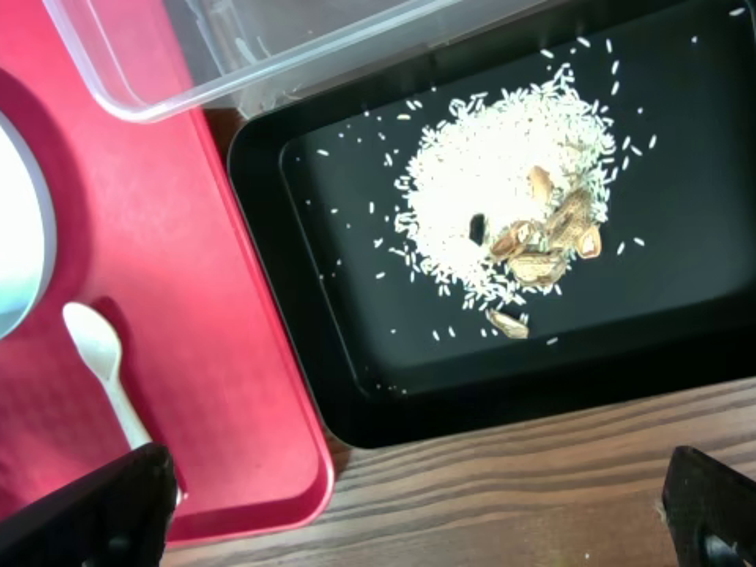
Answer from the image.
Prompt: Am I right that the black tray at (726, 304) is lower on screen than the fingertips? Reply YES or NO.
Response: NO

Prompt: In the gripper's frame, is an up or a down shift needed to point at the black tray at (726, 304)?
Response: down

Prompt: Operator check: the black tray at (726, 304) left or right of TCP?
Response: right

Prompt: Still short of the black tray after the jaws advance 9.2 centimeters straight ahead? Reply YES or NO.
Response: YES

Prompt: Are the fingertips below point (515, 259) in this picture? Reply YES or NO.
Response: YES

